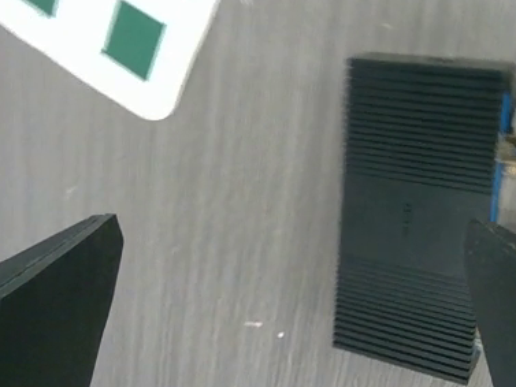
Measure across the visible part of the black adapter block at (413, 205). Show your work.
Actual size ≈ 14.0 cm
Opposite edges: (394, 363), (432, 57)
Apparent size = √((432 - 394)² + (363 - 57)²) = 308 px
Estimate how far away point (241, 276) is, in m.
0.333
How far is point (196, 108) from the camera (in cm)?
32.1
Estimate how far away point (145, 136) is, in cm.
34.0
